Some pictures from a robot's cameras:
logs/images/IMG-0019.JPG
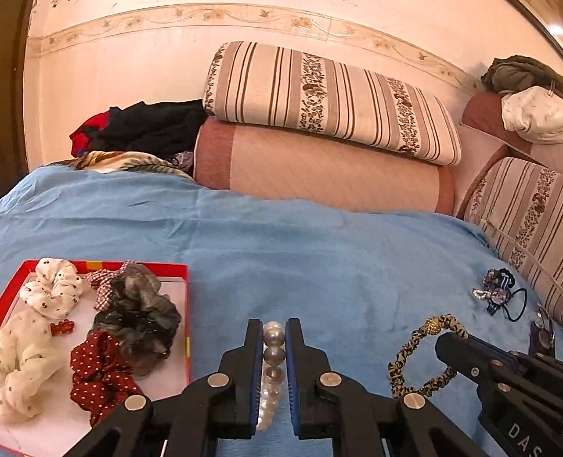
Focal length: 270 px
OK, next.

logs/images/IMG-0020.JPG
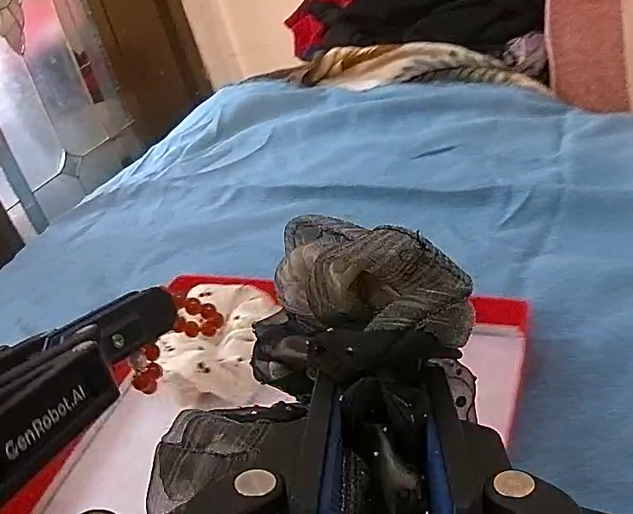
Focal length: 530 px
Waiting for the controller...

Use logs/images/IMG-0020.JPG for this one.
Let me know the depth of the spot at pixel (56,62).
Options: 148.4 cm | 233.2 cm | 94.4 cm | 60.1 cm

94.4 cm

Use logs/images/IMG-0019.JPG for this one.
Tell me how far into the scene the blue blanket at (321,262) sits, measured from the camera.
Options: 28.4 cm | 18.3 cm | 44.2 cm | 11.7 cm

44.2 cm

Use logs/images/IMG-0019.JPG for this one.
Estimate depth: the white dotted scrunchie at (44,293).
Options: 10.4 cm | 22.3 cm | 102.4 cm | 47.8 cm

22.3 cm

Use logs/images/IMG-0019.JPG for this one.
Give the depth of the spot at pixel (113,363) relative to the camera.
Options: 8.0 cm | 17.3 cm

17.3 cm

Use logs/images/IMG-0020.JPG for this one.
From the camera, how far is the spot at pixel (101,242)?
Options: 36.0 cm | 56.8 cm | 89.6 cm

56.8 cm

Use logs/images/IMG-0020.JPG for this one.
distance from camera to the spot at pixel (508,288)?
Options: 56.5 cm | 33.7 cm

33.7 cm

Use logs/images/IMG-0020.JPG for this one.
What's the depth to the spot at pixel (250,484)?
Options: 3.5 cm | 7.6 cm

7.6 cm

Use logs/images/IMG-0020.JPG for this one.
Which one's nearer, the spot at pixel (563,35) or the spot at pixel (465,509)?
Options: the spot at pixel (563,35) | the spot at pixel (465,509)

the spot at pixel (465,509)

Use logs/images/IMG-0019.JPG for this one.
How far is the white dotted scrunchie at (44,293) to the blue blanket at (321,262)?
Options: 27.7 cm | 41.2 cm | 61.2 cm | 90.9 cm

41.2 cm

